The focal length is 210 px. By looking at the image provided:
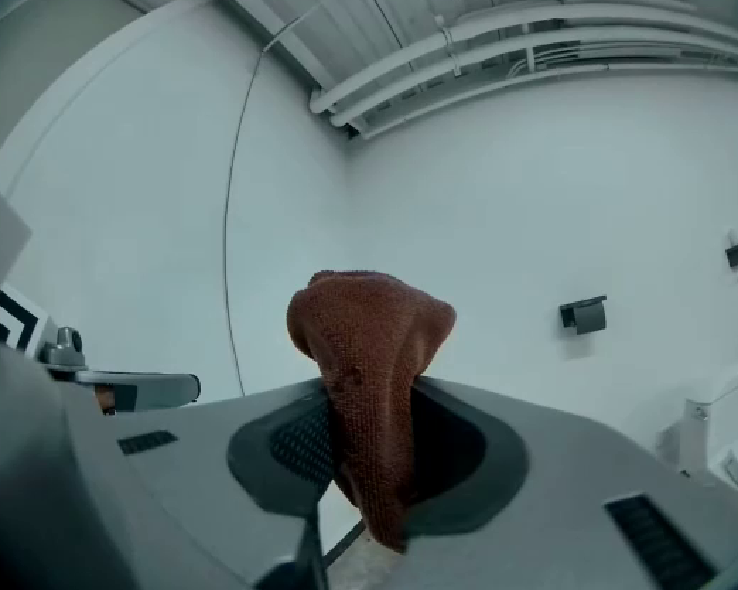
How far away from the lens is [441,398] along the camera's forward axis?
0.079 m

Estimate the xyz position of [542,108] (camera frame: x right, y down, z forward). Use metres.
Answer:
(0.958, -1.022, 0.696)

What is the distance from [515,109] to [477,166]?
47.3cm

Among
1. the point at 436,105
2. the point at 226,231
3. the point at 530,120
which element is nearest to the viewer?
the point at 226,231

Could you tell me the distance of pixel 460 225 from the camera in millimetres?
955

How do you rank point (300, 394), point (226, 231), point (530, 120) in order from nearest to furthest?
point (300, 394), point (226, 231), point (530, 120)

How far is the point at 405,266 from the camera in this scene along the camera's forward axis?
3.616 feet

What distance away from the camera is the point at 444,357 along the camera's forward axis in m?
0.964

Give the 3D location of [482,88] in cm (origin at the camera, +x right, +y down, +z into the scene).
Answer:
(66.1, -121.2, 81.5)

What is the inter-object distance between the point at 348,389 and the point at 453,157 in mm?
1291

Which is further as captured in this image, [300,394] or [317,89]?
[317,89]

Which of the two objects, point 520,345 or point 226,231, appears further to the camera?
point 520,345

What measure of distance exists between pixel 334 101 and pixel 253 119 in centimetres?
54.6

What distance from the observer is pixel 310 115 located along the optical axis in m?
1.056

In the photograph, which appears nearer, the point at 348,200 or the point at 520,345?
the point at 520,345

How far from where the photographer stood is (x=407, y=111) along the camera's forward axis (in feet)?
3.875

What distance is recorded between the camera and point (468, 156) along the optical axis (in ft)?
3.067

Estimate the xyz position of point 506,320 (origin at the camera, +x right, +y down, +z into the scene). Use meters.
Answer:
(0.598, 0.123, 0.825)

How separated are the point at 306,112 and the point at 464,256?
1.272 meters

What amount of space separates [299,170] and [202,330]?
0.855m

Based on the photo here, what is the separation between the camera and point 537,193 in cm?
75.3

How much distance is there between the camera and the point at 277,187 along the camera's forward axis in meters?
0.843

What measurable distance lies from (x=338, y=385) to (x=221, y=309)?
2.258 ft
